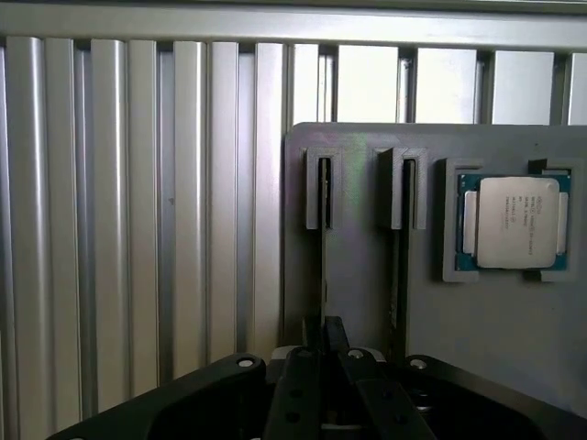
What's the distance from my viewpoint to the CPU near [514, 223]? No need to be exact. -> 16 cm.
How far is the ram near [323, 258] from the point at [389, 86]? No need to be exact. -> 9 cm.
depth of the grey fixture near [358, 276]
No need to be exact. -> 18 cm.
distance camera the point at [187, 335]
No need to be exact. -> 18 cm.
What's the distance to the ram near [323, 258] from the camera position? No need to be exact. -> 16 cm.
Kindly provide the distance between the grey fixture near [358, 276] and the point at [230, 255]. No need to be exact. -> 6 cm.
